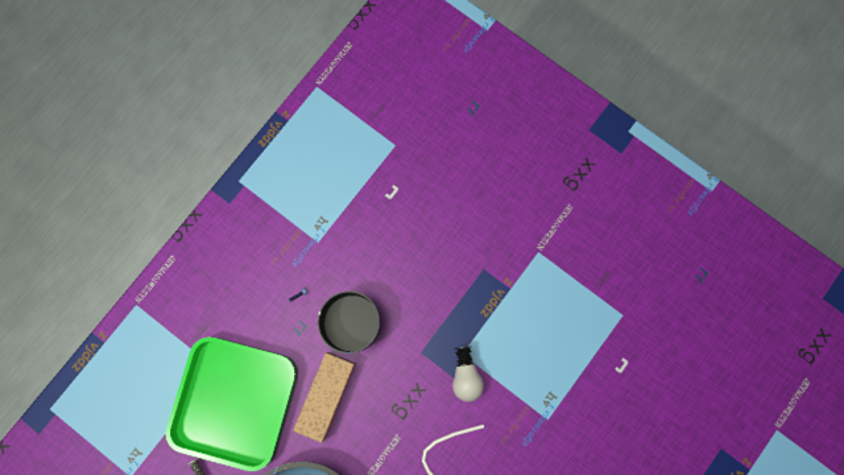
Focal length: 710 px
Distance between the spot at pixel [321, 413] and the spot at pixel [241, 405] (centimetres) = 8
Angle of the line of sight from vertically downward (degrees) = 9
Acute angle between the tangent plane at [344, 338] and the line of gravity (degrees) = 90
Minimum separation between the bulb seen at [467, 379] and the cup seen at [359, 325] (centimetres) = 7
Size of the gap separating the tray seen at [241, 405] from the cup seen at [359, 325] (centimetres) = 4
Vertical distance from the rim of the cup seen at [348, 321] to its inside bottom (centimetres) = 4
